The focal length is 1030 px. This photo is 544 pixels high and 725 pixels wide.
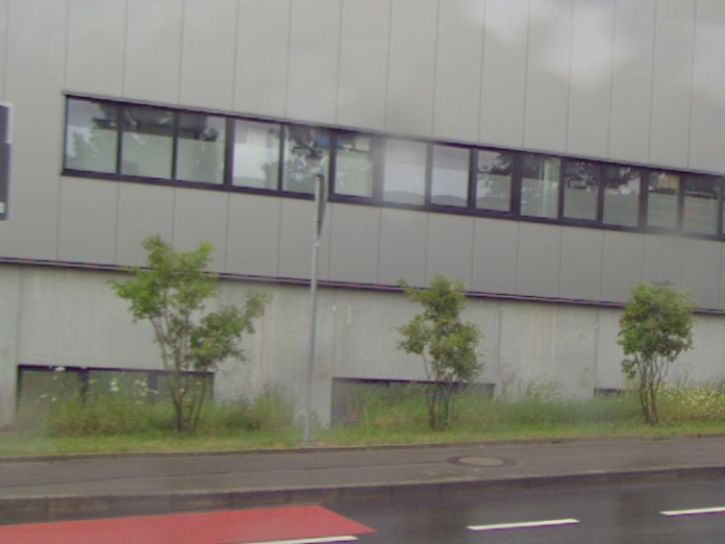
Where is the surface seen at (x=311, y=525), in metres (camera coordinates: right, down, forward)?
(-0.38, 1.83, 7.62)

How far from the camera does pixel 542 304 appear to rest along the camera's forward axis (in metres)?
21.6

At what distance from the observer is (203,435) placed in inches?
477

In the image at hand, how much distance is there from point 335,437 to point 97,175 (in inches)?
362

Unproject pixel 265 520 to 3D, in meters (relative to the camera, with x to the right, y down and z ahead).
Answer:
(-0.77, 1.89, 8.07)

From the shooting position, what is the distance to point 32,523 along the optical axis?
26.5 ft

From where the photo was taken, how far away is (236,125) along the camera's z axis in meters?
20.1

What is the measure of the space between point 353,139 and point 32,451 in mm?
11604

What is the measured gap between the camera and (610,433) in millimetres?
12911

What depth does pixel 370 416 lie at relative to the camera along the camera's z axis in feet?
51.7

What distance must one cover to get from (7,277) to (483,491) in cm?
1182

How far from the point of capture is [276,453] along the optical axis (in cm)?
1071

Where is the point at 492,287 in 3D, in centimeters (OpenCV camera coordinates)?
(270, 30, 2115)

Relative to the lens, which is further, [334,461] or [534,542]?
[534,542]

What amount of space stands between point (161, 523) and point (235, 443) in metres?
3.19

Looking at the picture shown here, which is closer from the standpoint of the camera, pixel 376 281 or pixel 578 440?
pixel 578 440

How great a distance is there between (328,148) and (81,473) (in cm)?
1207

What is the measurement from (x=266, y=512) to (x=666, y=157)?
16491 mm

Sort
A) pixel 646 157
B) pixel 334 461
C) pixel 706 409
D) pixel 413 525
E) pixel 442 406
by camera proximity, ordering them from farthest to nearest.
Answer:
pixel 646 157
pixel 706 409
pixel 442 406
pixel 413 525
pixel 334 461

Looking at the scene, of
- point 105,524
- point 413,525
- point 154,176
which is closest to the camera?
point 105,524

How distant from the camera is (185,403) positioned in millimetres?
14096

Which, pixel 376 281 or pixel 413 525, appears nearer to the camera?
pixel 413 525

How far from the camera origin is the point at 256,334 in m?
19.8
